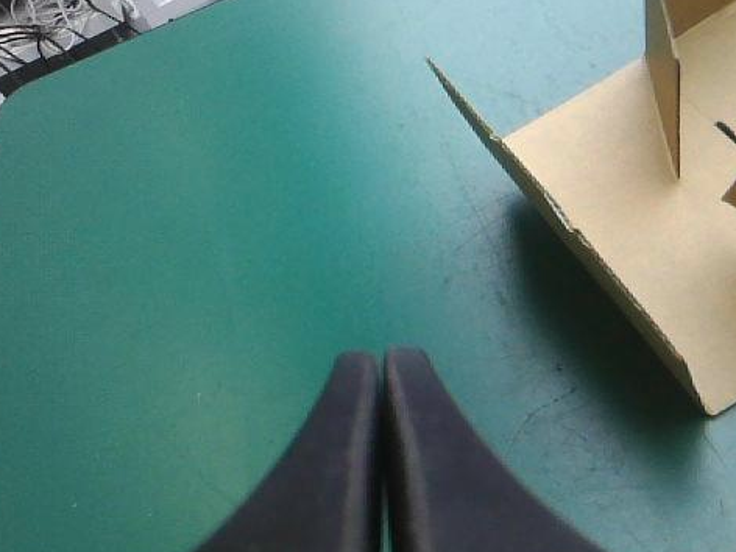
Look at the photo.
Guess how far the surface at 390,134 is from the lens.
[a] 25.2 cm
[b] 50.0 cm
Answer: [b]
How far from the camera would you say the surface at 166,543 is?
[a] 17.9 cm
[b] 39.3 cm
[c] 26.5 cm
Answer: [b]
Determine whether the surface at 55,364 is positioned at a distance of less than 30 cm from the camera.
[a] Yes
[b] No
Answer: [b]
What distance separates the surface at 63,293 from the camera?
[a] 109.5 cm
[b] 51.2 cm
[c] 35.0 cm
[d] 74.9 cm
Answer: [b]
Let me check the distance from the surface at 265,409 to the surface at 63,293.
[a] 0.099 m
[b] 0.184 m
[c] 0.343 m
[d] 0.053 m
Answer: [b]
